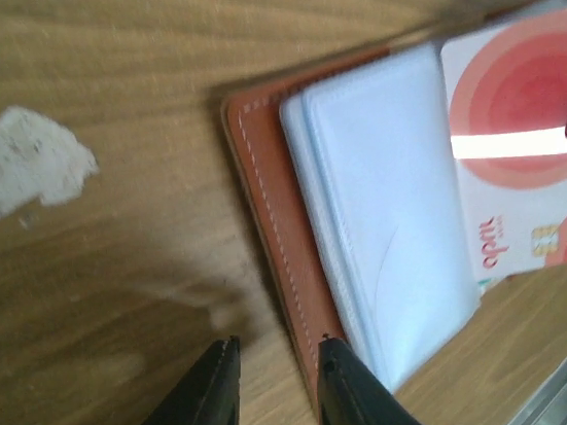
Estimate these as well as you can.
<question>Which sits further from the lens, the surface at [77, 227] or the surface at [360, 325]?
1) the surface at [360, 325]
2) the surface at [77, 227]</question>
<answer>1</answer>
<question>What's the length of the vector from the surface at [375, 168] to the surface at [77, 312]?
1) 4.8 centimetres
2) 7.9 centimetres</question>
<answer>2</answer>
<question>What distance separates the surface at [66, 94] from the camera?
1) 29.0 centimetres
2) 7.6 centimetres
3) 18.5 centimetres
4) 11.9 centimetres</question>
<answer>2</answer>
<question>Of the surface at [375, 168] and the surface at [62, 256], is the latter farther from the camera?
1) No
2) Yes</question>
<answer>1</answer>
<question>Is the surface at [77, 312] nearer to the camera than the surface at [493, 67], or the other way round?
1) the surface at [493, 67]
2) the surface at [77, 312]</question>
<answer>2</answer>
